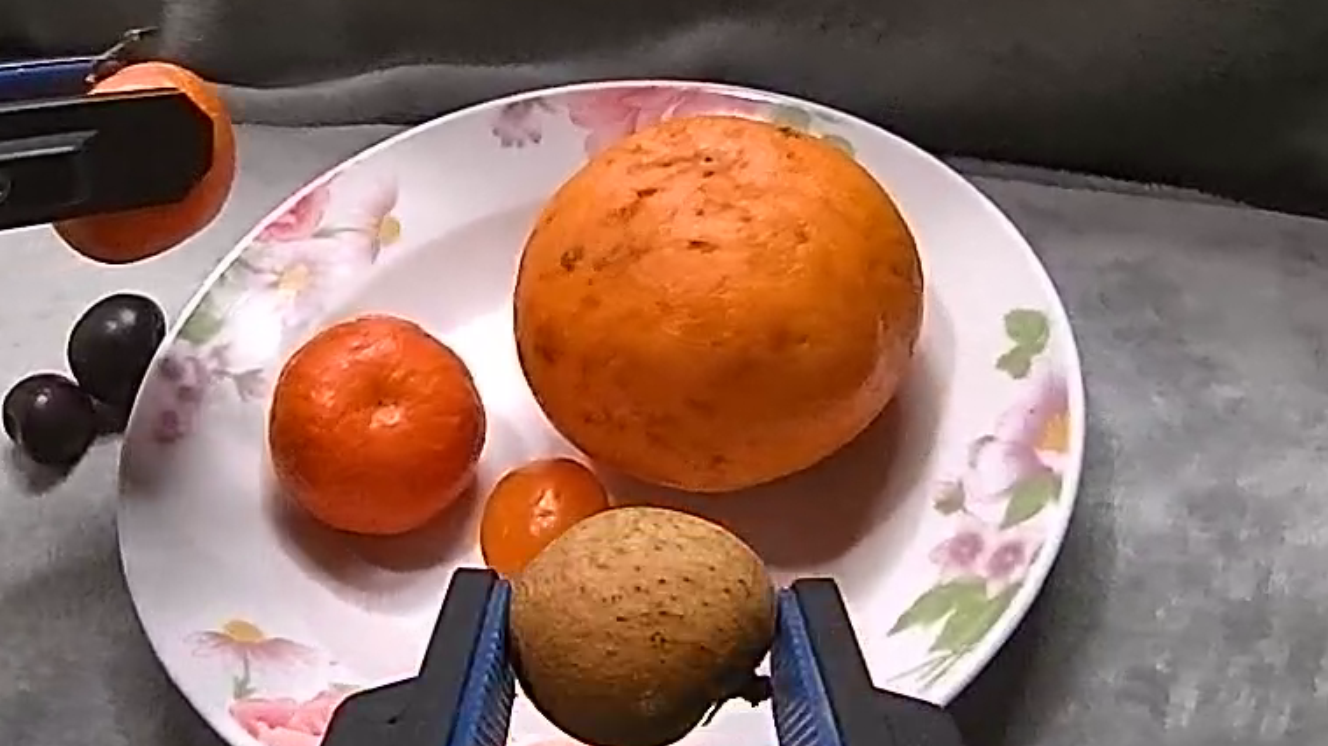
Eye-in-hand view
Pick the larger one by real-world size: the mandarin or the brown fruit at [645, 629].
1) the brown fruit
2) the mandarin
2
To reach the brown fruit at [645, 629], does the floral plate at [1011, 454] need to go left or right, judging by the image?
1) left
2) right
1
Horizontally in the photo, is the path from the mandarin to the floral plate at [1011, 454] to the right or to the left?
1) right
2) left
1
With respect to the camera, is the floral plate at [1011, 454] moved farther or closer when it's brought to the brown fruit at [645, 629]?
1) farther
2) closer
2
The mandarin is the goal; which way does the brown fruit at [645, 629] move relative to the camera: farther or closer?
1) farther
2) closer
1
